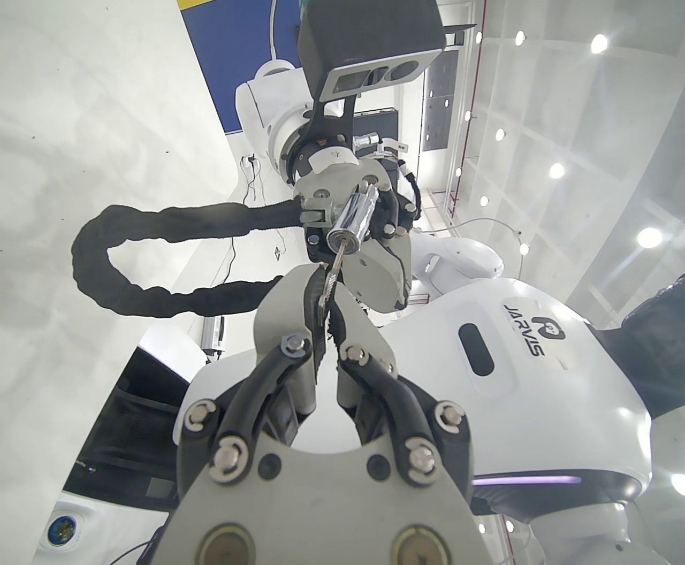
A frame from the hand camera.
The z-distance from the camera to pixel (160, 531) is 57.1 centimeters.
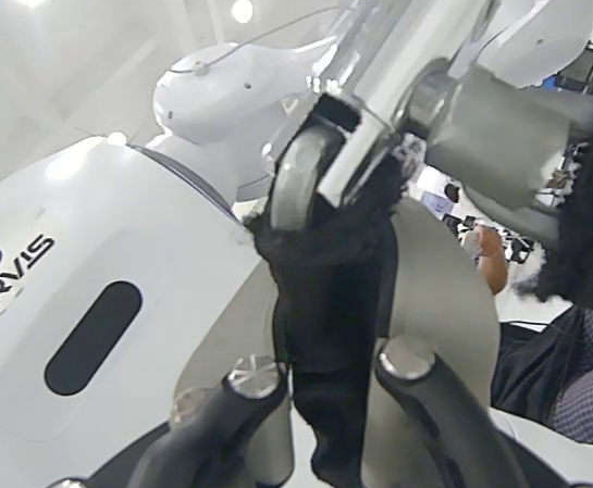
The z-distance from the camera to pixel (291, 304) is 10.2 centimeters.
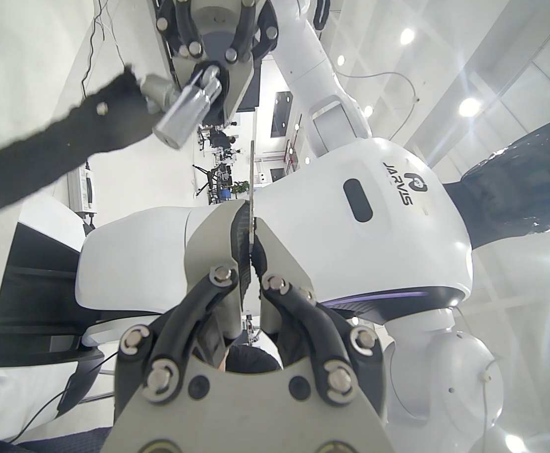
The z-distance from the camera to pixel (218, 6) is 14.3 centimeters.
